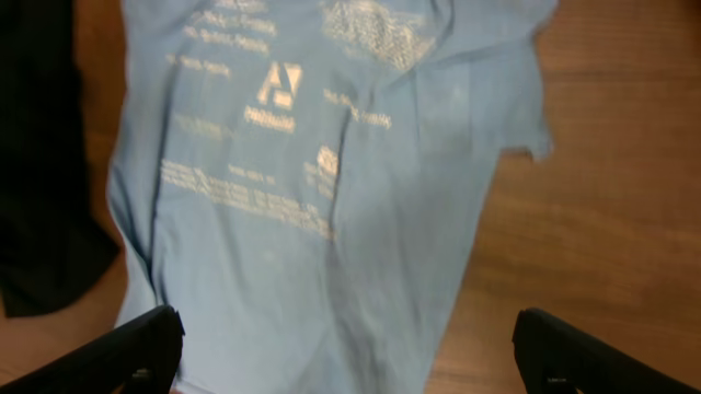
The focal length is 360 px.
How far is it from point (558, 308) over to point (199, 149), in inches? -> 15.3 in
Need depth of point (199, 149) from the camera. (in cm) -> 39.0 cm
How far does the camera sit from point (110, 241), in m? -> 0.433 m
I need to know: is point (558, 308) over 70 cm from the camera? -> Nope
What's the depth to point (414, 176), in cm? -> 33.3 cm
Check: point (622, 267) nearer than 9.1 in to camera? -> Nope
